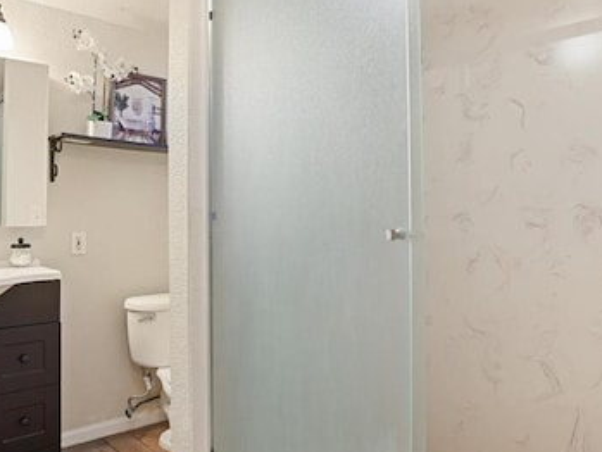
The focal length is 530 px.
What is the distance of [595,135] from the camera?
1804 millimetres

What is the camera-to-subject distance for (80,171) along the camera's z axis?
2.94 m

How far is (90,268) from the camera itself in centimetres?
299

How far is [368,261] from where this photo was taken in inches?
51.6

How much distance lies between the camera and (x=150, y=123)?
10.3 feet

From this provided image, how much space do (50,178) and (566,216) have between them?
2474 millimetres

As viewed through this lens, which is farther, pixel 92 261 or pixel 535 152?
pixel 92 261

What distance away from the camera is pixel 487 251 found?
2117 millimetres

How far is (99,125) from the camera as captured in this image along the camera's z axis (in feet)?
9.36

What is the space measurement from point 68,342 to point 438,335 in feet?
6.46

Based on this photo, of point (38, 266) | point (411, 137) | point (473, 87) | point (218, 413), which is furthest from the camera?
point (38, 266)

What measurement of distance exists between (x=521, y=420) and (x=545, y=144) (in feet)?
3.44

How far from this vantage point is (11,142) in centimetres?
265

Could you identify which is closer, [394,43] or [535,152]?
[394,43]

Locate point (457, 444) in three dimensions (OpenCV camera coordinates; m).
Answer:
(0.66, 0.92, 2.21)

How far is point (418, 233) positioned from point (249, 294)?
2.20 feet

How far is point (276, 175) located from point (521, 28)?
1.16 metres

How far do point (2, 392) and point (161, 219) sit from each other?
50.5 inches

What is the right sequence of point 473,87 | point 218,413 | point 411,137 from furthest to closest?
point 473,87, point 218,413, point 411,137

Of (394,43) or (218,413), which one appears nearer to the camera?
(394,43)

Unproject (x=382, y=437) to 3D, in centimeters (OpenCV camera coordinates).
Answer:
(20, 51, 127)

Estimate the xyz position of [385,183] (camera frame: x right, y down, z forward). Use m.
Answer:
(0.20, -0.10, 1.27)

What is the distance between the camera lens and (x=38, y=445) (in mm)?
2418
